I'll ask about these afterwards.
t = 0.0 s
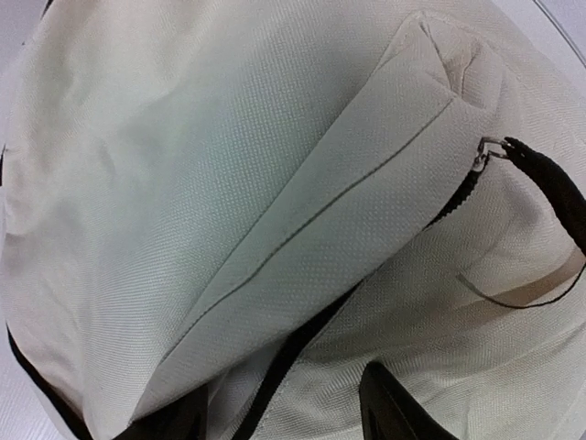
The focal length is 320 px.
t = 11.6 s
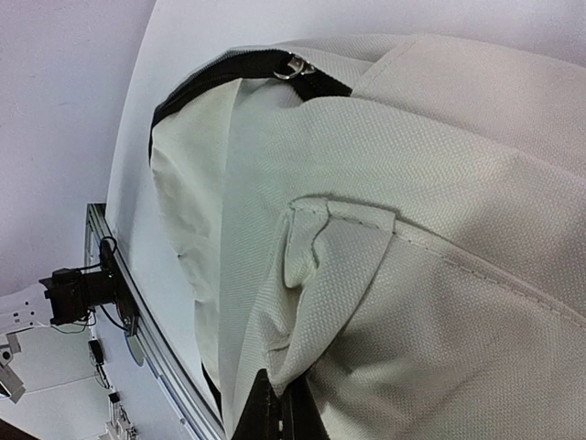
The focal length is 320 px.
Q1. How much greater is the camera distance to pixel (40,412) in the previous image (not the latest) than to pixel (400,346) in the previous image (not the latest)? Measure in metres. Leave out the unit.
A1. 0.033

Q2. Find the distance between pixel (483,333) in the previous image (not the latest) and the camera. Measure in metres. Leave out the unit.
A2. 0.112

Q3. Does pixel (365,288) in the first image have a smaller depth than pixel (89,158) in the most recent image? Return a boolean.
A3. true

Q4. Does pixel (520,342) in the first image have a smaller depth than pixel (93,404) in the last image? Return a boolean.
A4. true

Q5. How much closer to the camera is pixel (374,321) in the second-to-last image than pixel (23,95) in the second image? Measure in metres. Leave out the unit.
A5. 0.263

